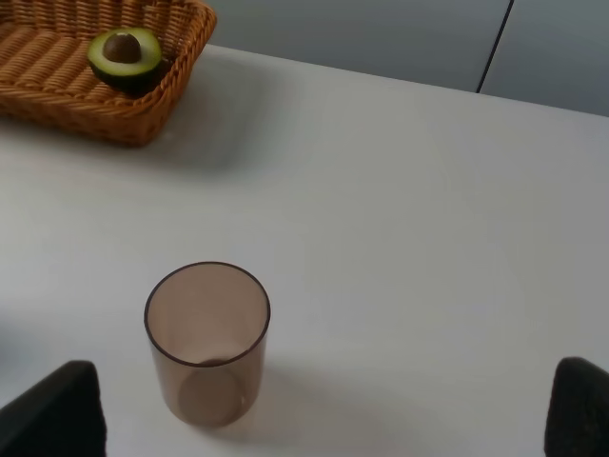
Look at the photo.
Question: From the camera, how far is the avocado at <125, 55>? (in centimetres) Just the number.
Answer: 54.0

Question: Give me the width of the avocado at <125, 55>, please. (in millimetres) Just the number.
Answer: 66

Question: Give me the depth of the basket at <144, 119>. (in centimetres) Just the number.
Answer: 48.8

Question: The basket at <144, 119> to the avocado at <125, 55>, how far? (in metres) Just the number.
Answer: 0.092

